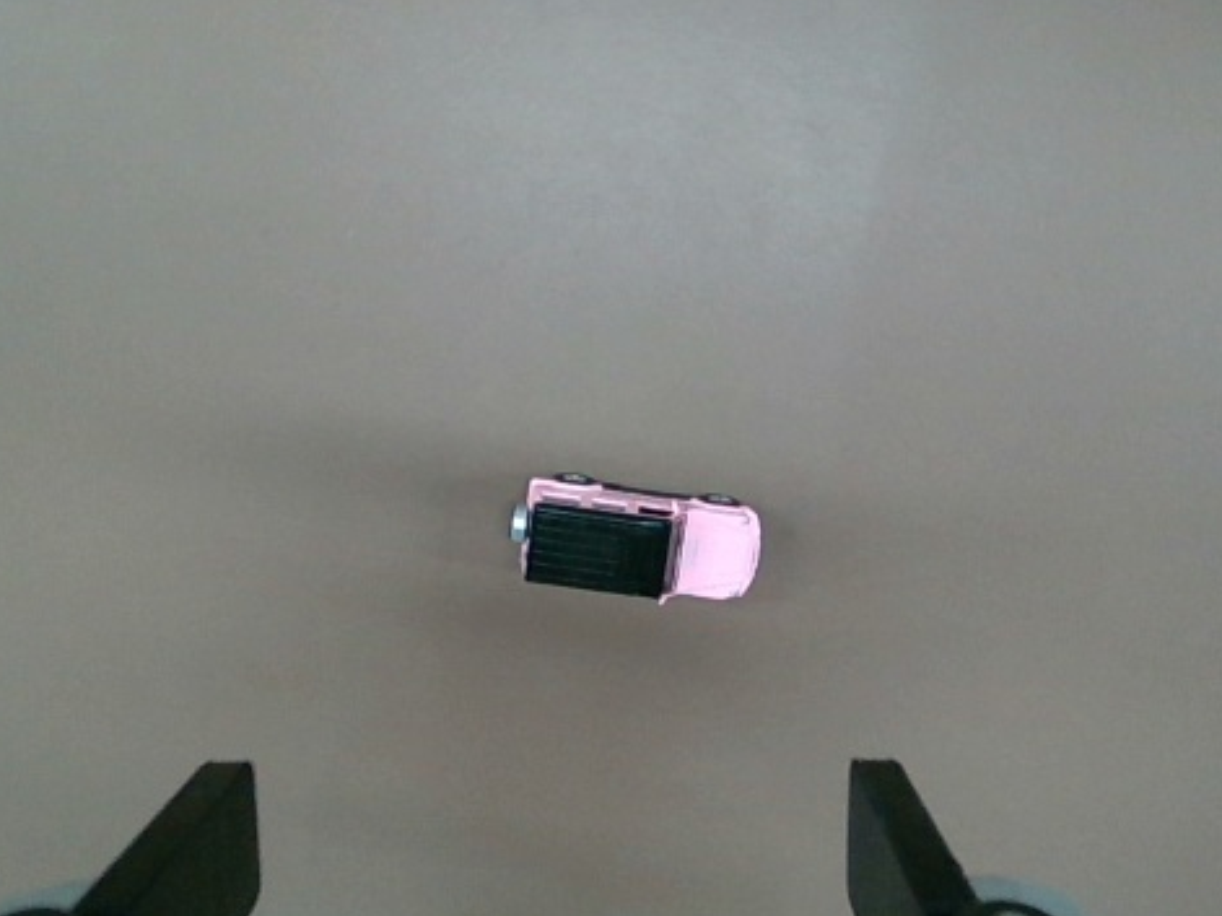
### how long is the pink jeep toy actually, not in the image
12.9 centimetres

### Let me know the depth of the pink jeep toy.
50.6 centimetres

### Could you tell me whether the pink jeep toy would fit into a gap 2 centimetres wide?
no

